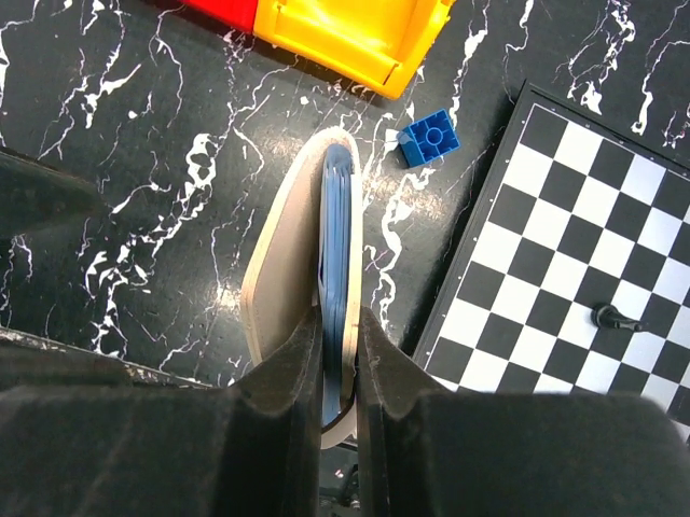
Operator: Is pixel column 610, row 83 nearer than 20 centimeters to the camera or not?
Robot: No
Operator: Is pixel column 345, row 154 nearer than 10 centimeters to the camera or not?
Robot: No
Operator: Is pixel column 515, row 86 nearer than 20 centimeters to the camera or not?
Robot: No
Operator: Is pixel column 38, row 313 nearer than 20 centimeters to the camera or not?
Robot: No
Operator: Is pixel column 242, row 269 nearer than 30 centimeters to the camera or not?
Robot: No
Operator: Is pixel column 397, row 287 nearer than 20 centimeters to the camera or not?
Robot: No
Operator: Along the viewing direction, how far away is pixel column 573, row 332? Use cm.
Robot: 38.5 centimeters
